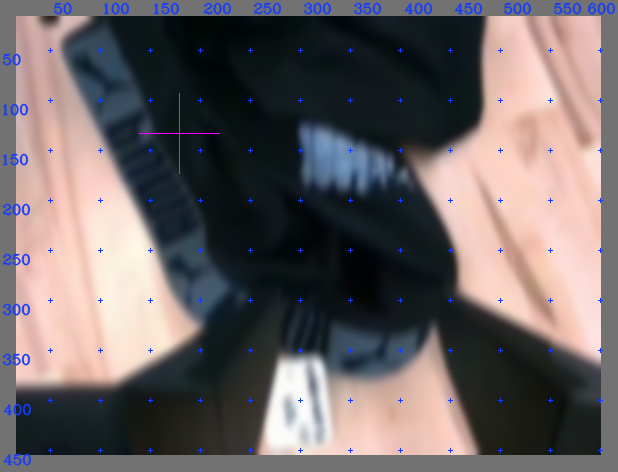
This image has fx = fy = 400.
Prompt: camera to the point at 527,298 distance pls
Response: ~22.5 centimetres

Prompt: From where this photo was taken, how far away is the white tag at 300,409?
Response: ~21.1 centimetres

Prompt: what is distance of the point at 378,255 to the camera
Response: ~20.0 centimetres

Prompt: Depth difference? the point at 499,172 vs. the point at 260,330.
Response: ~15.6 centimetres

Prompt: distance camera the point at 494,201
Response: ~23.3 centimetres

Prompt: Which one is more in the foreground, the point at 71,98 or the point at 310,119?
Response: the point at 310,119

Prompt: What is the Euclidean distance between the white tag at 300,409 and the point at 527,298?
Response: ~14.4 centimetres

